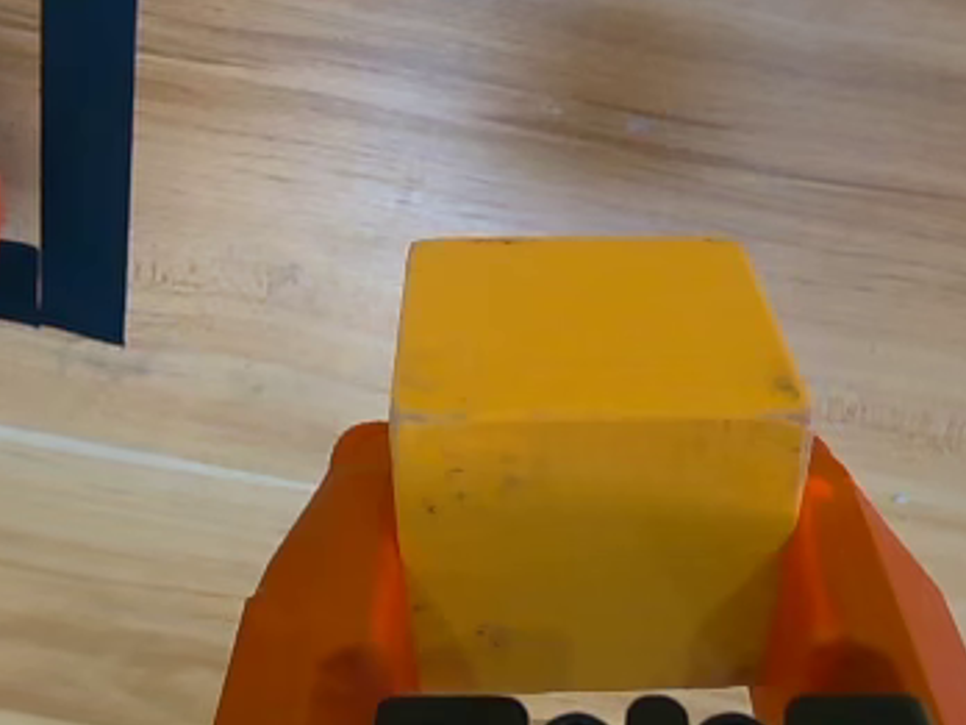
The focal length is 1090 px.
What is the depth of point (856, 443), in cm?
25.4
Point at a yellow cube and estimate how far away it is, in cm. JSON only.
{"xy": [598, 395], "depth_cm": 11.0}
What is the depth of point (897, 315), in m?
0.24
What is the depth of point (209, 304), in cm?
24.7
